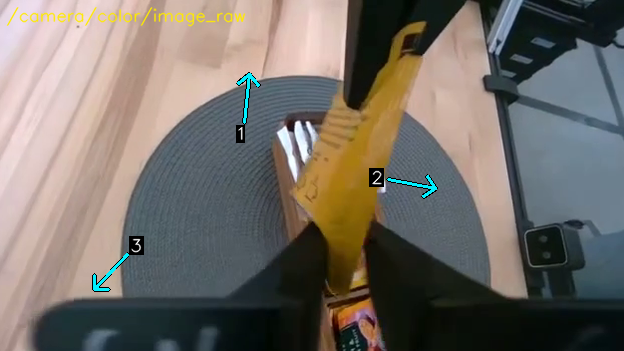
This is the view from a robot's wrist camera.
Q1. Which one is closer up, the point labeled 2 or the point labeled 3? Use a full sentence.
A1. Depth-wise, of the point labeled 2 and the point labeled 3, the nearer is the point labeled 3.

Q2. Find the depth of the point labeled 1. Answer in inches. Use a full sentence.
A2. In this image, the depth of the point labeled 1 is roughly 15in.

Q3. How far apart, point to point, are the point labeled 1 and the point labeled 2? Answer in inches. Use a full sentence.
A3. The estimated distance from the point labeled 2 to the point labeled 1 is 10in.

